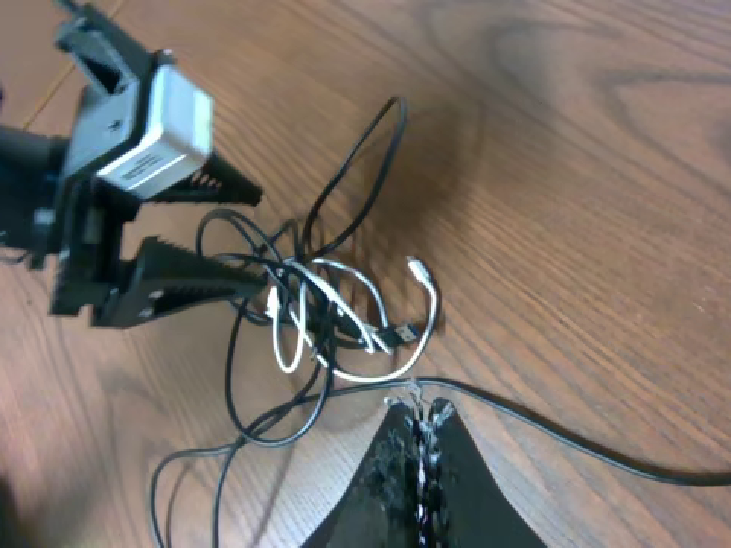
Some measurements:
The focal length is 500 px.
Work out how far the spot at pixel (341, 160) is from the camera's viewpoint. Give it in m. 0.445 metres
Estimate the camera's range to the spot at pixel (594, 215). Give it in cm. 31.7 centimetres
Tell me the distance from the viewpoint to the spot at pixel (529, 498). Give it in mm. 285 millimetres
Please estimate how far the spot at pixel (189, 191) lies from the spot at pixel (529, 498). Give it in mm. 279 millimetres
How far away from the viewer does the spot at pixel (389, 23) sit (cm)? 47.1 centimetres
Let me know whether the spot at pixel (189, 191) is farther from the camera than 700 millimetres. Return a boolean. false
